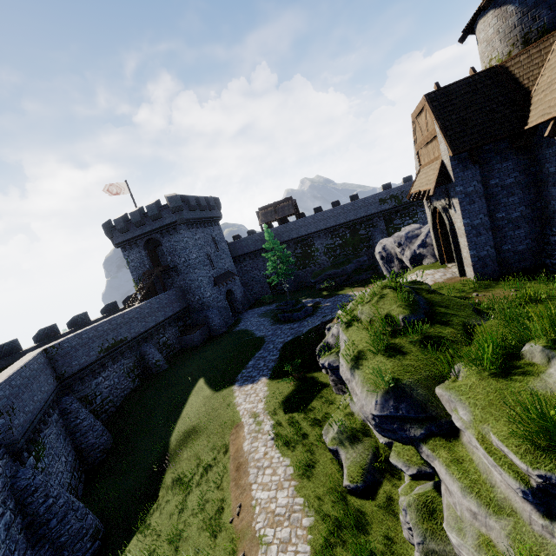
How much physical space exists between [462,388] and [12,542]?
54.2 feet

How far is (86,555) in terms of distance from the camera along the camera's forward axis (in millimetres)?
12492

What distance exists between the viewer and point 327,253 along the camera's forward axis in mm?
43281

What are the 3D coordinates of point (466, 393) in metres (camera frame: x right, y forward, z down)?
(4.11, 6.08, 2.52)

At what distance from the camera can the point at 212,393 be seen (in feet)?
63.1

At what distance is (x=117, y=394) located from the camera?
23.8m

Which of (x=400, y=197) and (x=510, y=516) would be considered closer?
(x=510, y=516)

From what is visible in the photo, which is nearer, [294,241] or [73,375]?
[73,375]

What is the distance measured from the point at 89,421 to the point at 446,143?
27.3m

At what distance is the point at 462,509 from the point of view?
17.4ft

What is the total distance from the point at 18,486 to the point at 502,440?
683 inches

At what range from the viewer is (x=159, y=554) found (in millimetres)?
11273

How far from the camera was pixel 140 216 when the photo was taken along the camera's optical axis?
1288 inches

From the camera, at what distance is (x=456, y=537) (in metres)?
5.17

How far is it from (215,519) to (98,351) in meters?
17.1

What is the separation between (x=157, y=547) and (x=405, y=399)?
1216 centimetres

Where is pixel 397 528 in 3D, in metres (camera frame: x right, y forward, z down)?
(3.43, 7.98, 7.20)

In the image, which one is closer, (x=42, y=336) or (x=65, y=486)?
(x=65, y=486)

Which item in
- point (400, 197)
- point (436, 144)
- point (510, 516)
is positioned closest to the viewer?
point (510, 516)

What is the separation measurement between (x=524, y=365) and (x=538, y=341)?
57 centimetres

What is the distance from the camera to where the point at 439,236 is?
17.3 meters

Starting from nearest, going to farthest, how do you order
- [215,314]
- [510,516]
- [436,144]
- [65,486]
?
[510,516]
[436,144]
[65,486]
[215,314]

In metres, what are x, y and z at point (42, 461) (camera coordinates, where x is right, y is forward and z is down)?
(-12.33, 14.53, 9.60)
